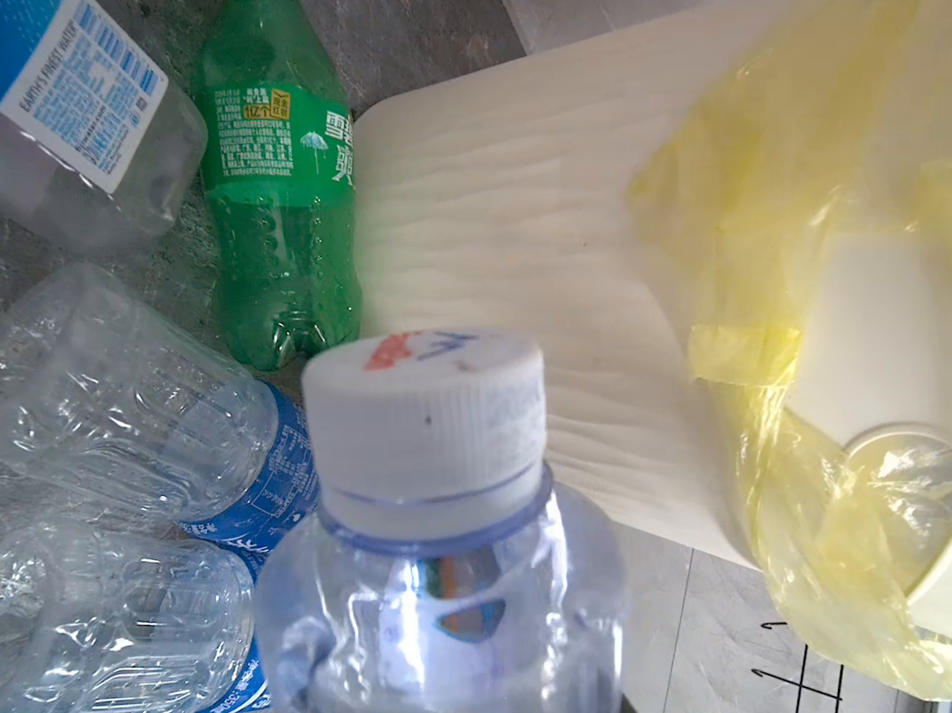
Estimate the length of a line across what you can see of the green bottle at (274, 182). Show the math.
True span ≈ 5.6 cm
Endpoints: (205, 189), (351, 176)
Span in pixels = sqrt((351 - 205)^2 + (189 - 176)^2) = 147 px
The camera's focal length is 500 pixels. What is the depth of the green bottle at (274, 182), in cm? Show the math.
Distance = focal length * true span / span in pixels = 500 * 5.6 / 147 = 19.0 cm
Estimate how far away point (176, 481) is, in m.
0.168
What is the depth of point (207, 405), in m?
0.169
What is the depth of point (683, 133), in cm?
16.4
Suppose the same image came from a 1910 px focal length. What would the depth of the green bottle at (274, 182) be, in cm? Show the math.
Distance = focal length * true span / span in pixels = 1910 * 5.6 / 147 = 72.8 cm
